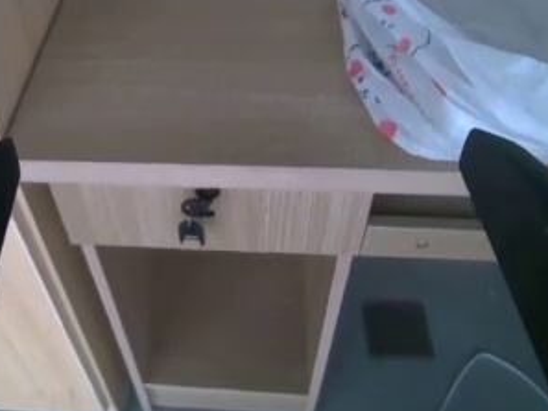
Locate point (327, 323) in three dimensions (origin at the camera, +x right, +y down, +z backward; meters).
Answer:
(0.064, 0.148, -0.778)

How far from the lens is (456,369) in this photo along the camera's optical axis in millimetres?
1133

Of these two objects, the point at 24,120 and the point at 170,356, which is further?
the point at 170,356

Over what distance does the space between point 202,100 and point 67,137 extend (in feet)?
0.404

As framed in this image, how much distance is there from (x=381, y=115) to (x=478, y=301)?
0.793 metres

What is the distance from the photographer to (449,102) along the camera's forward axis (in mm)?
451

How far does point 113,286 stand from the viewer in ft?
2.339

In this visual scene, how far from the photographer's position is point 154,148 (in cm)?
49.7

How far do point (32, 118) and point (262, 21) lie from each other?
245 millimetres

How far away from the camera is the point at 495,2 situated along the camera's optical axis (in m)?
0.613

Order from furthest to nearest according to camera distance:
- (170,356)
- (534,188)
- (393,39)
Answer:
(170,356)
(393,39)
(534,188)

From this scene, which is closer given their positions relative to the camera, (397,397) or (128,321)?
(128,321)

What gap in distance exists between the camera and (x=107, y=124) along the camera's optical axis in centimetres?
51.0

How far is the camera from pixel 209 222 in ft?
1.834

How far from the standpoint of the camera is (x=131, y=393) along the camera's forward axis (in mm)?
1043

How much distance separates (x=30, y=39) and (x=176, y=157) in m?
0.195

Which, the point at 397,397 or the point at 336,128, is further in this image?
the point at 397,397

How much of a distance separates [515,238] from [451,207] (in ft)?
1.598

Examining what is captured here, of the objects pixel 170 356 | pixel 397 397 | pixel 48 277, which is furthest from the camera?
pixel 397 397

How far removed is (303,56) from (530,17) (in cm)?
20.9

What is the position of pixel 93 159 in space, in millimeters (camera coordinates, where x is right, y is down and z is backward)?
(-150, -37, -486)

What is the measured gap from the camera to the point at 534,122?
0.418m

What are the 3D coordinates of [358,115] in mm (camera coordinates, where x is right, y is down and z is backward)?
(71, -77, -530)
